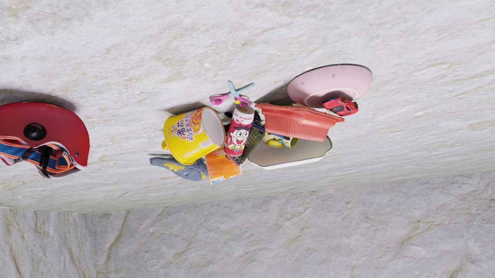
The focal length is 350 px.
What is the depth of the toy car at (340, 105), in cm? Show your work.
Edge pixels: (327, 99), (355, 113)
Physical size across the view ≈ 7.3 cm
Size in the image = √((355 - 327)² + (113 - 99)²) = 31 px
Depth = focal length × physical size / size in the image = 350 × 7.3 / 31 = 82.4 cm
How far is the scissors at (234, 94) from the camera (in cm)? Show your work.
Edge pixels: (209, 99), (251, 102)
Physical size across the view ≈ 9.8 cm
Size in the image = √((251 - 209)² + (102 - 99)²) = 42 px
Depth = focal length × physical size / size in the image = 350 × 9.8 / 42 = 81.7 cm
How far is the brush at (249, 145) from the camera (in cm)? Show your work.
Edge pixels: (260, 130), (232, 161)
Physical size across the view ≈ 12.1 cm
Size in the image = √((260 - 232)² + (161 - 130)²) = 42 px
Depth = focal length × physical size / size in the image = 350 × 12.1 / 42 = 100.8 cm
